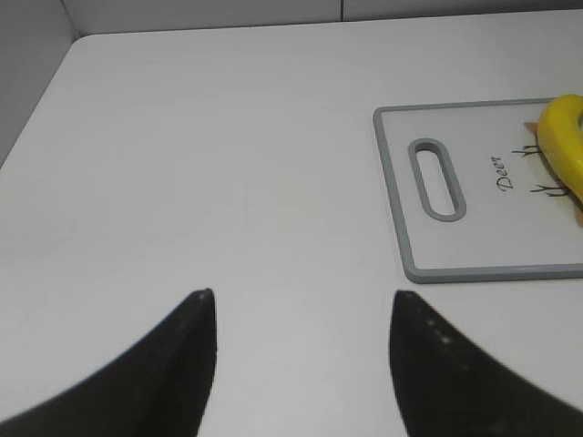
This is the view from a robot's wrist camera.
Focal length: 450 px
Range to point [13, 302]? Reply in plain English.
38.5 centimetres or so.
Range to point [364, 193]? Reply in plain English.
44.4 centimetres or so.
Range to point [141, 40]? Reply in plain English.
64.8 centimetres or so.
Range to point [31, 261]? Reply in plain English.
41.1 centimetres or so.
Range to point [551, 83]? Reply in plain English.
53.8 centimetres or so.
